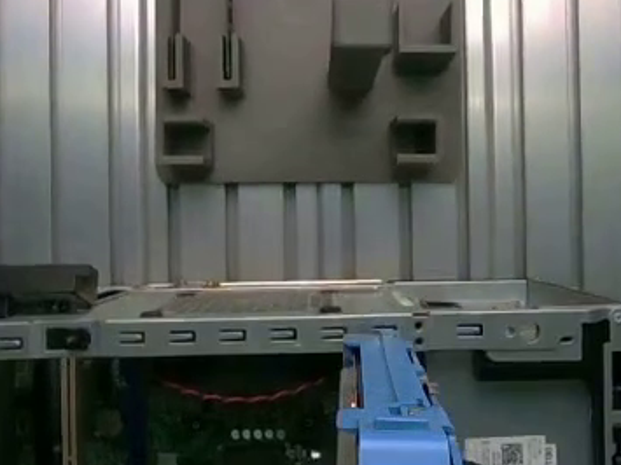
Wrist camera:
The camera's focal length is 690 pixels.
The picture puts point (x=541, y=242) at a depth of 47.4 cm.
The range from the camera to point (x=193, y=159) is 43.5 cm.
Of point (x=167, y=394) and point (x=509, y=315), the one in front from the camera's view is point (x=509, y=315).
